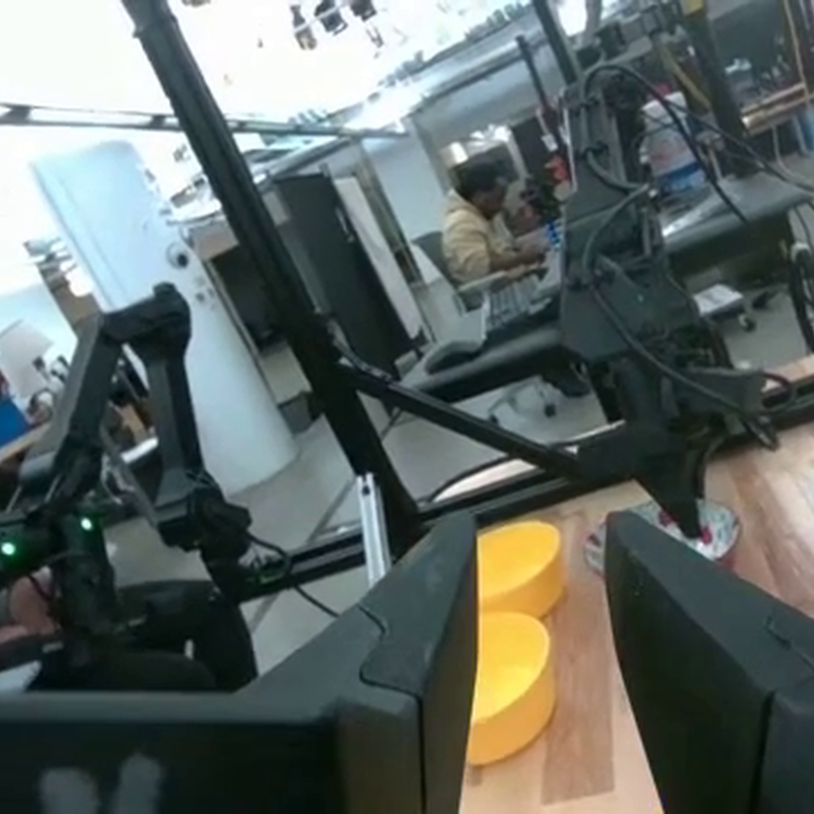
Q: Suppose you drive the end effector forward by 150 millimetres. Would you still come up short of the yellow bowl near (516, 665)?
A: Yes.
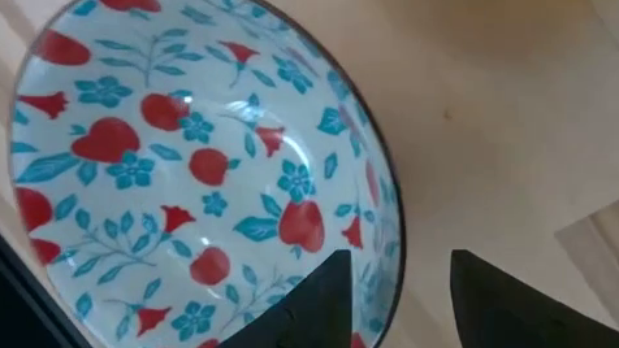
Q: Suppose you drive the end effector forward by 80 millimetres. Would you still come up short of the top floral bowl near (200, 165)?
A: No.
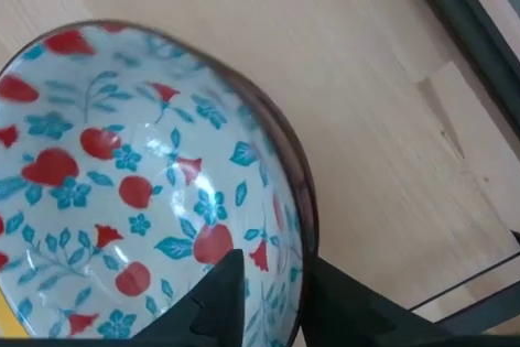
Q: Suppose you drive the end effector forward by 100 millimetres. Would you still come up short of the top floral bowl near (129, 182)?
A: No.
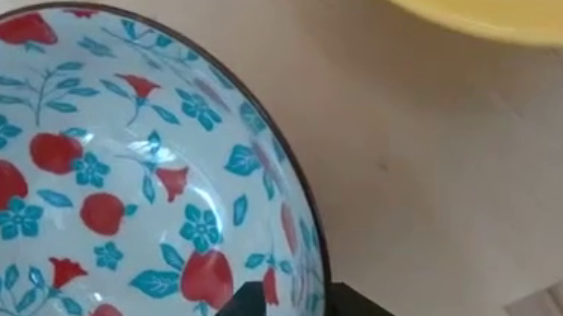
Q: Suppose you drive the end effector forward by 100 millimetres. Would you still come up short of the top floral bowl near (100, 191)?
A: No.
